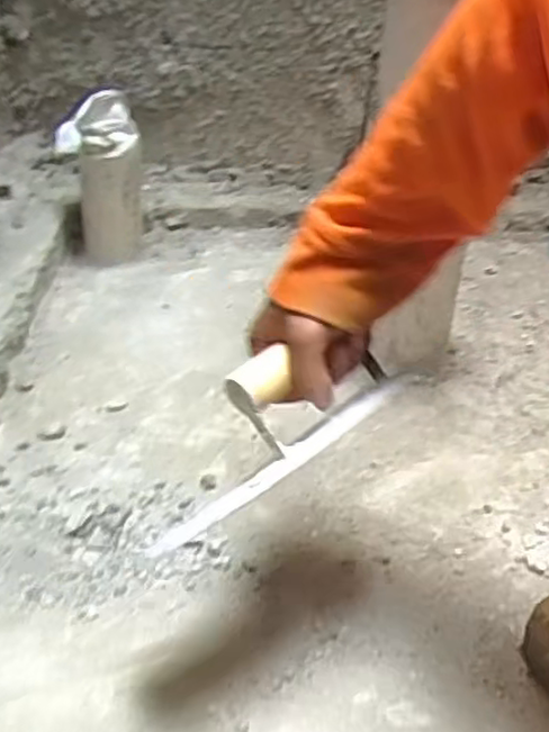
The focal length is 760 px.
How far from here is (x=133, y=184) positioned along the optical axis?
3.705 ft

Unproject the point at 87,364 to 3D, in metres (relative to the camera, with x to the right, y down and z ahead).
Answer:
(-0.229, -0.002, 0.923)

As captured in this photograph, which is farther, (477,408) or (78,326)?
(78,326)

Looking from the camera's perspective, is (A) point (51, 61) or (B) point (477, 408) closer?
(B) point (477, 408)

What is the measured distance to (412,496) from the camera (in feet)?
2.40

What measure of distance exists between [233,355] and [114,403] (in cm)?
17.4

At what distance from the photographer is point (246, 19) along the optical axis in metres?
1.26

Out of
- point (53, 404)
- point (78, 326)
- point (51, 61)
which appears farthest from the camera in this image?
point (51, 61)

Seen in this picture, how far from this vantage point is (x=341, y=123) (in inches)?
53.55

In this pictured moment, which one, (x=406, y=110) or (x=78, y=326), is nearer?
(x=406, y=110)

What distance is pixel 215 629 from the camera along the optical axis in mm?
592

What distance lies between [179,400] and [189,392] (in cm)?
2.0

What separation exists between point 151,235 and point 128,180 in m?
0.18

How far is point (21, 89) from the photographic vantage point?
125.7cm

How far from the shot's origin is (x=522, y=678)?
56.0 centimetres

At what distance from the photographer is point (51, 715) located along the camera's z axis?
523 millimetres

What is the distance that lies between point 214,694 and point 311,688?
69 millimetres

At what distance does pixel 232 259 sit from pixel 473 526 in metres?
0.67

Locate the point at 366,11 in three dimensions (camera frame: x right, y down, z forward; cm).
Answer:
(15.5, -59.9, 125.9)

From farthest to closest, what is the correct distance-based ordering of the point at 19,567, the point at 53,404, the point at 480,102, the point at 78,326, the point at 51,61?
the point at 51,61 → the point at 78,326 → the point at 53,404 → the point at 19,567 → the point at 480,102

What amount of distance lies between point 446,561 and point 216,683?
0.23m

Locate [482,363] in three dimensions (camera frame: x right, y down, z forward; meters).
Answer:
(0.262, -0.003, 0.961)

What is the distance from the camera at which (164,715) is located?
52.9 cm
